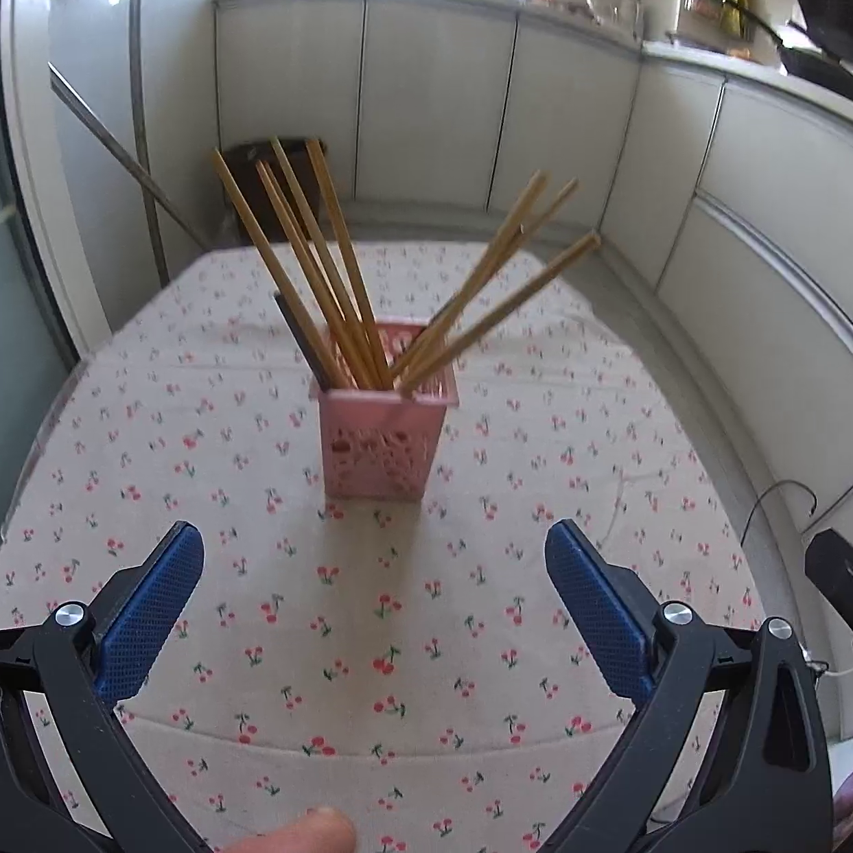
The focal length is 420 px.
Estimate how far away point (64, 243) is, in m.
0.33
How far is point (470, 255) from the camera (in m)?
0.54
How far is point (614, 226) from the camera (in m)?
1.09
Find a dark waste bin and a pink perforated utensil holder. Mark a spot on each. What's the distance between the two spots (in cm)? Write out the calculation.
Dark waste bin: at (241, 157), depth ≈ 80.9 cm
Pink perforated utensil holder: at (378, 439), depth ≈ 24.2 cm
Gap across the image ≈ 66.8 cm
Depth gap = 80.9 - 24.2 = 56.7 cm
Total distance = sqrt(gap across the image^2 + depth gap^2) = sqrt(66.8^2 + 56.7^2) = 87.6 cm
